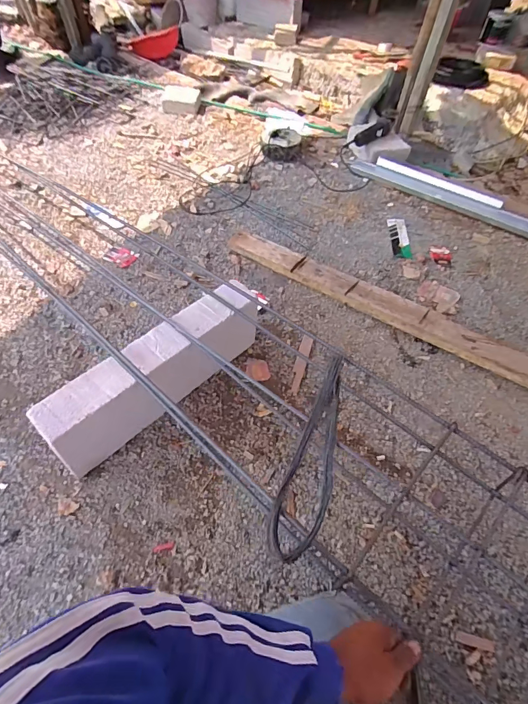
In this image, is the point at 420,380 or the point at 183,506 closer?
the point at 183,506

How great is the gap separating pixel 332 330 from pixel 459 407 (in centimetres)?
42.5

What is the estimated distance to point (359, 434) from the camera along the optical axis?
1.047 meters

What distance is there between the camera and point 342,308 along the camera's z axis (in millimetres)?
1335

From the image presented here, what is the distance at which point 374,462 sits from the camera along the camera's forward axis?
3.298 feet

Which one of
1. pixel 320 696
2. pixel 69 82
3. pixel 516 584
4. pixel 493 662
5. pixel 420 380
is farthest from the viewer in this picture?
pixel 69 82

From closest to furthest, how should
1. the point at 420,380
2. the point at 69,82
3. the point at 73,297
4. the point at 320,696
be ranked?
the point at 320,696 → the point at 420,380 → the point at 73,297 → the point at 69,82

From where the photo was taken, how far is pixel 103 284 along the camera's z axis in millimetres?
1364

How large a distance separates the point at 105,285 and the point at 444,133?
2054mm

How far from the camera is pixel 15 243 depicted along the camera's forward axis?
1.481 meters

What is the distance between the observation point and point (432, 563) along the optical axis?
0.855m

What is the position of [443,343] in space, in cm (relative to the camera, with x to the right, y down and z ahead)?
(54.1, -2.5, 120.7)

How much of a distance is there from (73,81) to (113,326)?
1817 mm

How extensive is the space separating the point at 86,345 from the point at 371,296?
89.3 centimetres

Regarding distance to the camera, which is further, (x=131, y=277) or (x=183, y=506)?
(x=131, y=277)

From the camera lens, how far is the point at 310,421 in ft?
2.490

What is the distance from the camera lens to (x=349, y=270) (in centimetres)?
145.3

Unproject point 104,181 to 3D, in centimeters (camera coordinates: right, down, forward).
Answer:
(-71.4, -76.0, 179.0)

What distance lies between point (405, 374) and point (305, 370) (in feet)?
0.971

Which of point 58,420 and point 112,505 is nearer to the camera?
point 58,420

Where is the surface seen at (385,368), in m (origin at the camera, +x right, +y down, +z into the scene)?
(0.359, 0.050, 1.189)

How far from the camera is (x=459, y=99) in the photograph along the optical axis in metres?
2.222

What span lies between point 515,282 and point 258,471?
44.45 inches
